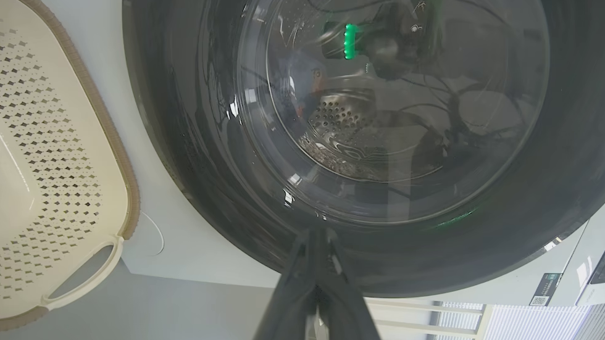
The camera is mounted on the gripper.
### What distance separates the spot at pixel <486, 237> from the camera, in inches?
11.8 inches

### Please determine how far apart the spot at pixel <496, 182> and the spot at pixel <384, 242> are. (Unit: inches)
5.2 inches

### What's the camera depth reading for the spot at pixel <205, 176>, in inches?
13.6 inches

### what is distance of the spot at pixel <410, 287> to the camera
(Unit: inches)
12.4 inches

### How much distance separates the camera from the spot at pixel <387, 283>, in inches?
12.5 inches

